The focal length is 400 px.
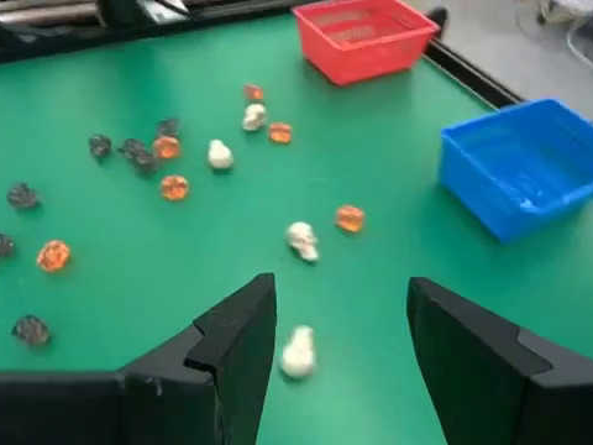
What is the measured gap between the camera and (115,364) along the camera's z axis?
261mm

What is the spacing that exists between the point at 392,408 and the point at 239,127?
0.316 m

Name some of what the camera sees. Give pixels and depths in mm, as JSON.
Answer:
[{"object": "cream-white trinket", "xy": [299, 352], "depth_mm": 255}]

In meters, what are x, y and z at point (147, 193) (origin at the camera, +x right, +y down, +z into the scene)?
(-0.135, -0.026, 0.366)

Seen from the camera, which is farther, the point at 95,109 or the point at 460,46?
the point at 460,46

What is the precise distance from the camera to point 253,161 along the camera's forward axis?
404 millimetres

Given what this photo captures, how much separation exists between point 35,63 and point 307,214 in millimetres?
416

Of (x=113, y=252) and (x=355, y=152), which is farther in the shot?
(x=355, y=152)

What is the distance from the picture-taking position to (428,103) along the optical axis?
485 mm

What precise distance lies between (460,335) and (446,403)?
17mm

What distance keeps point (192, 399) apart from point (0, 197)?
1.303 ft

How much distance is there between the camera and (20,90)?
0.465 meters

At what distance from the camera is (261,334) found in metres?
0.086

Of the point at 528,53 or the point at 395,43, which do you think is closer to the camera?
the point at 395,43

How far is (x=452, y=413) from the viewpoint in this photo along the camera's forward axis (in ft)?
0.258

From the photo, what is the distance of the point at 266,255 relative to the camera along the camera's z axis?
0.325m

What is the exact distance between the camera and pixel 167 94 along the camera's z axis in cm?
47.3

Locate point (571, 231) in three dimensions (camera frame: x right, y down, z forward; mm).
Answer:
(246, 8, 349)
